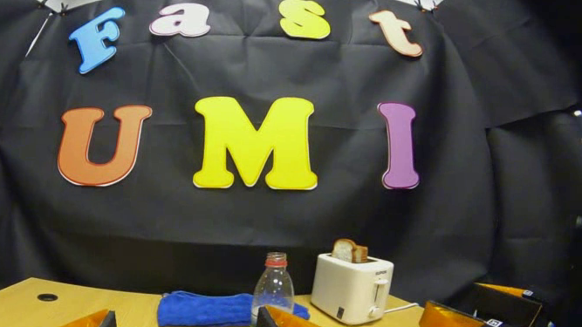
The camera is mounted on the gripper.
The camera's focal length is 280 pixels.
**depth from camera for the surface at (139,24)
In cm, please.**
around 83.2 centimetres

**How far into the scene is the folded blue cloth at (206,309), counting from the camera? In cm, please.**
around 51.8 centimetres

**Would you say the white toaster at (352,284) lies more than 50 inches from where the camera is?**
no

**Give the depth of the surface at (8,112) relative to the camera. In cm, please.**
around 57.1 centimetres

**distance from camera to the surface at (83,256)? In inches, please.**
around 22.3 inches

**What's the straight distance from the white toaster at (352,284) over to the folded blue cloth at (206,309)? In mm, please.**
around 330 millimetres

